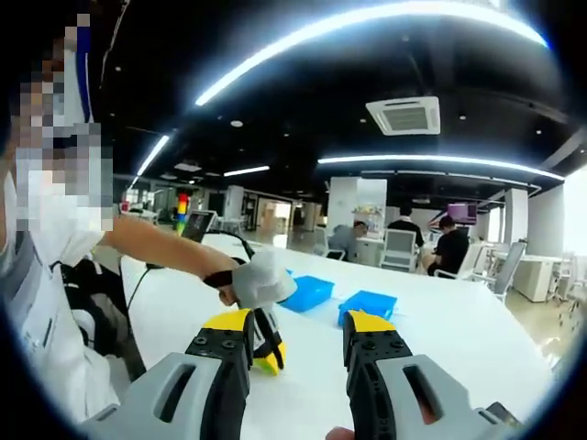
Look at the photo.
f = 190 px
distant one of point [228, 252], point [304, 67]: Point [304, 67].
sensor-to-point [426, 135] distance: 2.48 m.
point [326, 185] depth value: 4.66 m.
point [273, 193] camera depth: 4.76 m.
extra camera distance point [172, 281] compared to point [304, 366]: 0.27 m.
